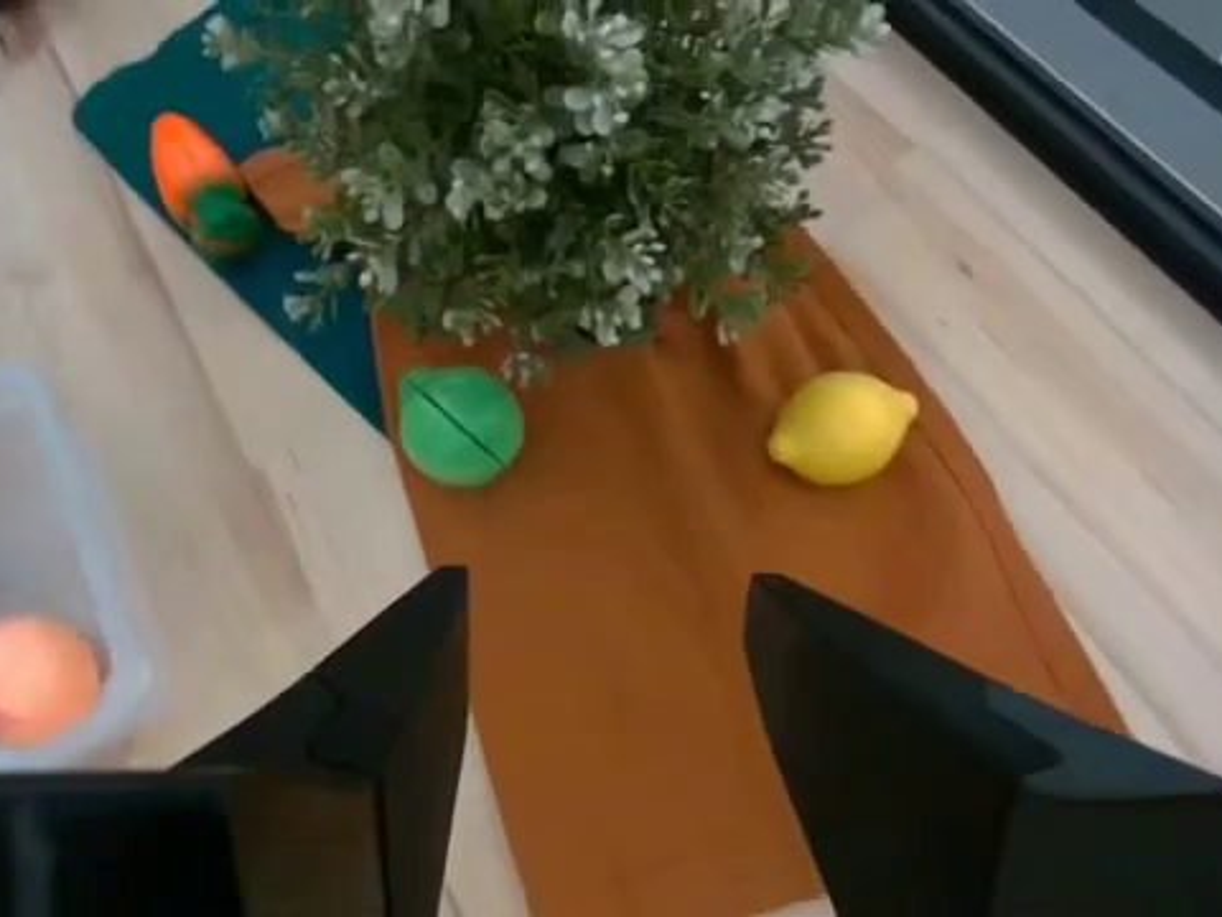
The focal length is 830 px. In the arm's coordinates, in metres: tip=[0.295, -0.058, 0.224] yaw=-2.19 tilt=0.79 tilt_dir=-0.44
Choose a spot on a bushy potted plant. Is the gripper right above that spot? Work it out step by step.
Bushy potted plant: at (538, 154)
Going straight down, the gripper lands at: (648, 750)
Gap right in the image: about -0.014 m
Gap up in the image: about 0.126 m
Image right, in the arm's axes = (cos(yaw), sin(yaw)) = (cos(-2.19), sin(-2.19)) = (-0.580, -0.814)
Image up, in the arm's axes = (-sin(yaw), cos(yaw)) = (0.814, -0.580)
Move = gap right * image right + gap up * image up = -0.014 * (-0.580, -0.814) + 0.126 * (0.814, -0.580) = (0.111, -0.062) m
New position = tip + move = (0.295, -0.058) + (0.111, -0.062) = (0.406, -0.120) m
Length of the move = sqrt(0.111^2 + (-0.062)^2) = 0.127 m
Lined up (within 0.02 m)? 0.127 >= 0.02, so no
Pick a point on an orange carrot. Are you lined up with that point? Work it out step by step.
Orange carrot: at (187, 166)
Going straight down, the gripper lands at: (648, 750)
Gap right in the image: about -0.211 m
Gap up in the image: about 0.275 m
Image right, in the arm's axes = (cos(yaw), sin(yaw)) = (cos(-2.19), sin(-2.19)) = (-0.580, -0.814)
Image up, in the arm's axes = (-sin(yaw), cos(yaw)) = (0.814, -0.580)
Move = gap right * image right + gap up * image up = -0.211 * (-0.580, -0.814) + 0.275 * (0.814, -0.580) = (0.346, 0.012) m
New position = tip + move = (0.295, -0.058) + (0.346, 0.012) = (0.641, -0.046) m
Length of the move = sqrt(0.346^2 + 0.012^2) = 0.346 m
Lined up (within 0.02 m)? 0.346 >= 0.02, so no
